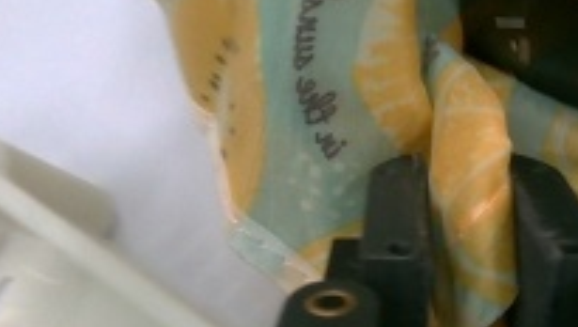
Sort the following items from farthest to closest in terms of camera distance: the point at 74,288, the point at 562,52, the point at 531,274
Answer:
the point at 74,288, the point at 562,52, the point at 531,274

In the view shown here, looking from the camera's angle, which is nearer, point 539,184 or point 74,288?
point 539,184

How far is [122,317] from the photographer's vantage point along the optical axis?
0.15 m

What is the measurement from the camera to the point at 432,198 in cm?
8.7

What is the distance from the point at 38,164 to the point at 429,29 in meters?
0.09

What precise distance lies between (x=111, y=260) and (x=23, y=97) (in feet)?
0.29

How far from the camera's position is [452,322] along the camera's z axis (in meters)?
0.09

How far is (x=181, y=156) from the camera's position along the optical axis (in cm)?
15.8

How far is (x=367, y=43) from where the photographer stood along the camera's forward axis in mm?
87

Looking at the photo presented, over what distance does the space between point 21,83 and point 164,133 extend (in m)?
0.05

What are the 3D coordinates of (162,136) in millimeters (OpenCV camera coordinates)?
(-31, -7, 162)

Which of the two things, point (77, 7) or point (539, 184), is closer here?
point (539, 184)

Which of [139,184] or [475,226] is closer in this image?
[475,226]

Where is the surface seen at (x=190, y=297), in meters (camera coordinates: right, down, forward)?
(-0.022, 0.031, 0.146)

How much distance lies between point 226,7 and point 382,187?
35 millimetres

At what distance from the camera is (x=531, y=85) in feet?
0.35

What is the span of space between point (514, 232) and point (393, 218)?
0.02m

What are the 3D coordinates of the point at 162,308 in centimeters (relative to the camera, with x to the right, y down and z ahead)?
(-2.0, 2.4, 10.6)

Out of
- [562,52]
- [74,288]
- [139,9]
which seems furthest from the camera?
[139,9]

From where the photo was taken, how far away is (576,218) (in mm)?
74

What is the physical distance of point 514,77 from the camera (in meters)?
0.11

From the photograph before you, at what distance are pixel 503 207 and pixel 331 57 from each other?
32mm

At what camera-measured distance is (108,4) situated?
0.18 m
